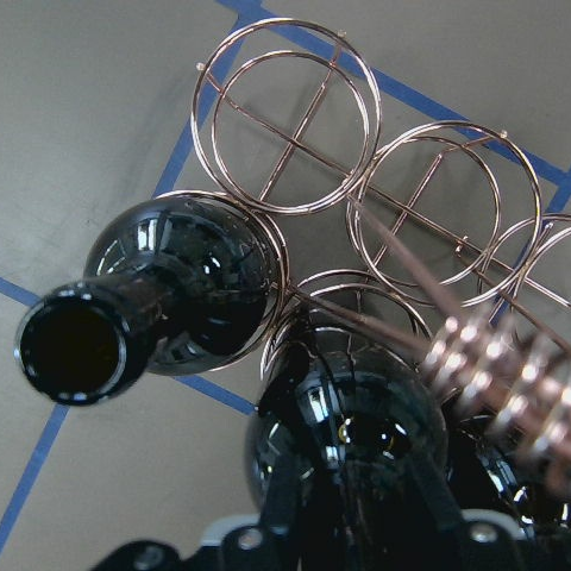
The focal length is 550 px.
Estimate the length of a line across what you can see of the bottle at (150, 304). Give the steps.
True size ≈ 6.4 cm
Edges: (124, 213), (170, 374)
Apparent size = sqrt((170 - 124)^2 + (374 - 213)^2) = 167 px
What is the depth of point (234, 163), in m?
0.363
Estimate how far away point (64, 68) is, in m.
0.355
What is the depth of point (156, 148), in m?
0.362
